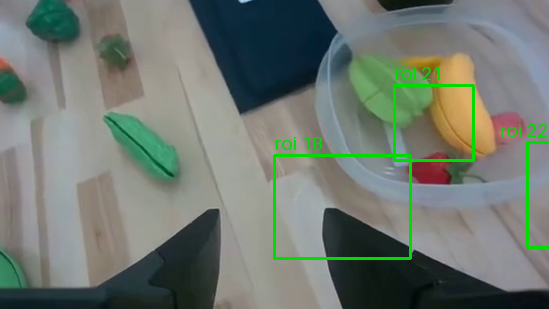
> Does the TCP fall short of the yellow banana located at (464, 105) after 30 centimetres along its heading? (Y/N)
N
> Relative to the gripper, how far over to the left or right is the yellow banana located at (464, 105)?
16.7 centimetres right
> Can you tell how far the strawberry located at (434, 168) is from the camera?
24.9 centimetres
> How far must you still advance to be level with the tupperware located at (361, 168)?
12.6 centimetres
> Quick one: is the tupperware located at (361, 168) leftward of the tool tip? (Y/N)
N
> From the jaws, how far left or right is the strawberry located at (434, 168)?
13.6 centimetres right
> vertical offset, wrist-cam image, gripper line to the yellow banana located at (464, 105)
0.9 centimetres up
